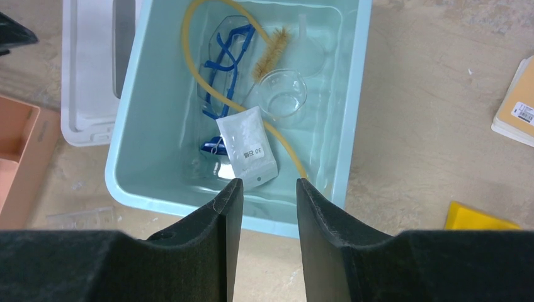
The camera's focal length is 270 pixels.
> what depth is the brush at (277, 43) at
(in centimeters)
38.6cm from the camera.
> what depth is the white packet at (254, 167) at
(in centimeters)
33.9cm from the camera.
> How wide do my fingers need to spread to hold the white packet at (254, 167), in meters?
Somewhere near 0.054m.
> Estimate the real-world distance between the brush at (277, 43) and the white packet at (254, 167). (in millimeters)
I get 181mm.
